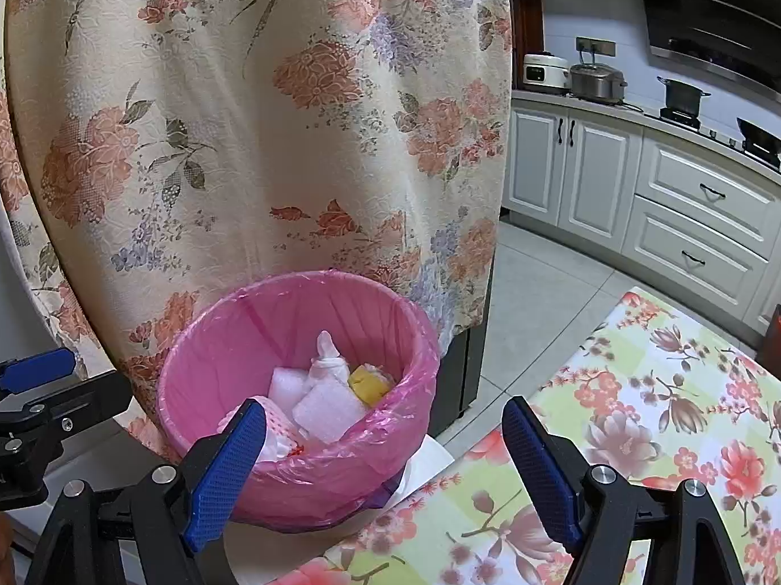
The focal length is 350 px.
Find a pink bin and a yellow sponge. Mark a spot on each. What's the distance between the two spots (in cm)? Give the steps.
Pink bin: pixel (267, 326), depth ≈ 39.1 cm
Yellow sponge: pixel (368, 382), depth ≈ 31.2 cm
Gap across the image ≈ 13.0 cm
Depth gap = 39.1 - 31.2 = 7.9 cm
Distance = √(gap across the image² + depth gap²) = √(13.0² + 7.9²) = 15.2 cm
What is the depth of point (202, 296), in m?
0.332
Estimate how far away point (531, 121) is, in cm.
144.6
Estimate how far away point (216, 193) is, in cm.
29.8
